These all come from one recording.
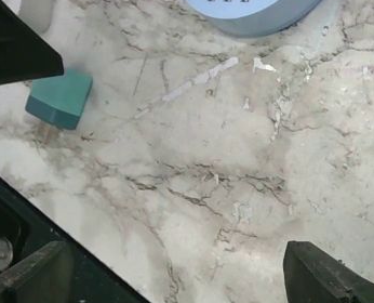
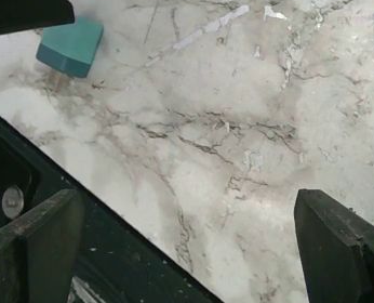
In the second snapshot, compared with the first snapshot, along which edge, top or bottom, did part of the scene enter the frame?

Bottom.

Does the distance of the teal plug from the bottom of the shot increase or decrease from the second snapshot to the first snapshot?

Decrease.

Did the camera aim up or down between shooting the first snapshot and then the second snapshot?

Down.

